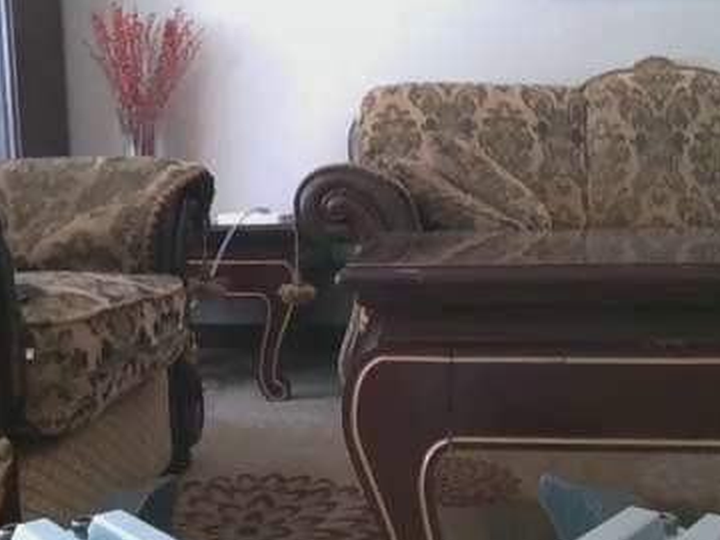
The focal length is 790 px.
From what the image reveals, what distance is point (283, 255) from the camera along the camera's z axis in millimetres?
2171

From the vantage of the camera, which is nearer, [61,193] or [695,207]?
[61,193]

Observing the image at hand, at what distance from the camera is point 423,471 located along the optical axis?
2.903ft

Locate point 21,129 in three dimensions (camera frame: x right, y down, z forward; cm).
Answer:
(-116.5, -48.4, 266.8)

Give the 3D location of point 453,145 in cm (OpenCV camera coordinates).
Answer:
(25.3, -34.1, 220.6)

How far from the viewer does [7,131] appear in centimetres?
264.3

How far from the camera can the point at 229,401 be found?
223.8 centimetres

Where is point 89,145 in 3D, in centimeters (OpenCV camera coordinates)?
(-105.3, -48.4, 303.2)

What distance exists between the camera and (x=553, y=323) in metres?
0.85

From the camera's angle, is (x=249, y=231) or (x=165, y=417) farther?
(x=249, y=231)

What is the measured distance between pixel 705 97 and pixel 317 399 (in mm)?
1572

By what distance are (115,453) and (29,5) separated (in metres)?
2.06

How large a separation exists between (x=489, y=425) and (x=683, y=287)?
247 mm

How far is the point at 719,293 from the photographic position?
0.82 m

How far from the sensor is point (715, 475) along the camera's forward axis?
1.64 metres

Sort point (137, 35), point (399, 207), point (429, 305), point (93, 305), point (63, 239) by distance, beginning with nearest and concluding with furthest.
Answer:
point (429, 305)
point (93, 305)
point (63, 239)
point (399, 207)
point (137, 35)

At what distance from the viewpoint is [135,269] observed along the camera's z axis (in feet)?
4.82

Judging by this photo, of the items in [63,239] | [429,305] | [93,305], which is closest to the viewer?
[429,305]

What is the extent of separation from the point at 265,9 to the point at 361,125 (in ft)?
2.10

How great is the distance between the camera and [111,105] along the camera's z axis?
3.01 metres

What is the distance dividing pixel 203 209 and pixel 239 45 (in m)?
1.49

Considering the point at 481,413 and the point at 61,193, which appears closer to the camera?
the point at 481,413

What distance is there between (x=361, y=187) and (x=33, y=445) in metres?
1.25
